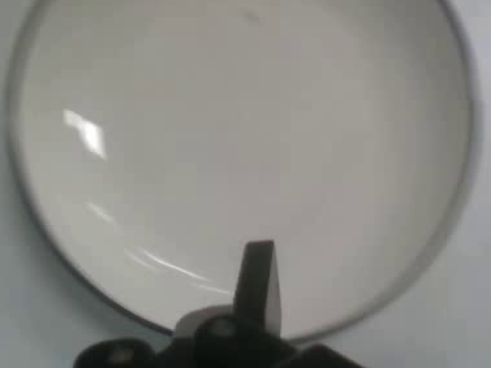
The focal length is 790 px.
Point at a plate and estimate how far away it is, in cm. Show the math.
Pixel: (241, 68)
Opposite edges: (10, 89), (474, 126)
Size in pixels = √((474 − 10)² + (126 − 89)²) = 465 px
True size ≈ 18.6 cm
Depth = focal length × true size ÷ size in pixels = 790 × 18.6 ÷ 465 = 31.6 cm
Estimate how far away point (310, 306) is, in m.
0.313
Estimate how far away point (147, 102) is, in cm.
33.3
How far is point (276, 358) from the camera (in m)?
0.115
